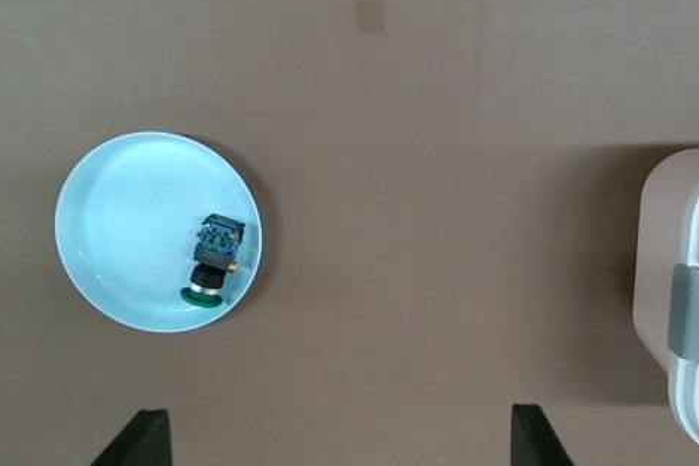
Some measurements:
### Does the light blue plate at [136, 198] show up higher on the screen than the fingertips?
yes

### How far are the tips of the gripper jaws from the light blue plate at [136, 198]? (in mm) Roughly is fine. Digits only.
423

